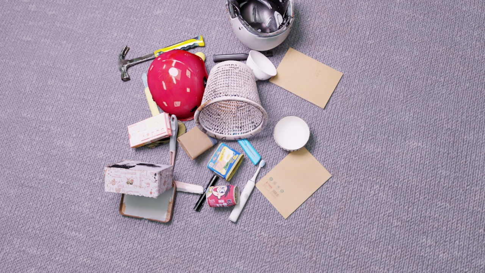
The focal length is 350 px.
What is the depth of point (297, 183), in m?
1.13
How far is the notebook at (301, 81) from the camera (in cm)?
121.0
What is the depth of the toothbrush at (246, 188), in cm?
112.8
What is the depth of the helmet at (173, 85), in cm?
115.8
